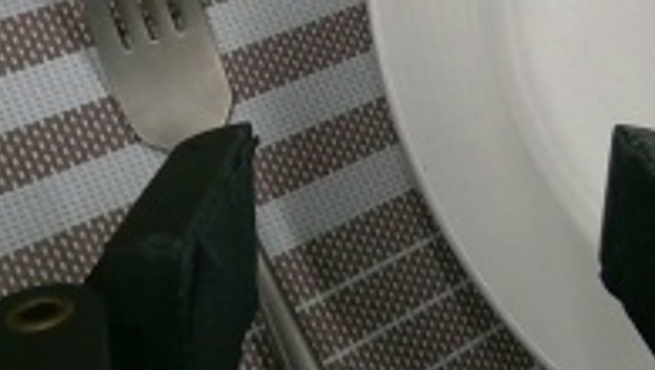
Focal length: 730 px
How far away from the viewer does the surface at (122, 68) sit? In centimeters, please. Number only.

15.4

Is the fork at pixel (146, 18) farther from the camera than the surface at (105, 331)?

yes

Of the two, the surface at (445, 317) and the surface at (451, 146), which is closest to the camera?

surface at (451, 146)

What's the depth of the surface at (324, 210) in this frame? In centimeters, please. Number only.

16.3

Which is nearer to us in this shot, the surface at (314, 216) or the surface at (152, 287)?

surface at (152, 287)

